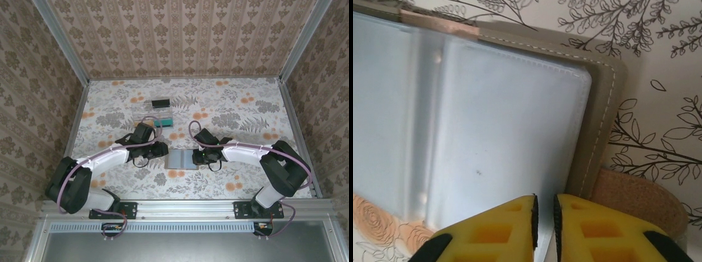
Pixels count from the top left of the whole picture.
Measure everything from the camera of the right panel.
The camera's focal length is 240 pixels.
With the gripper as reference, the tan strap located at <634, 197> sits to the right.
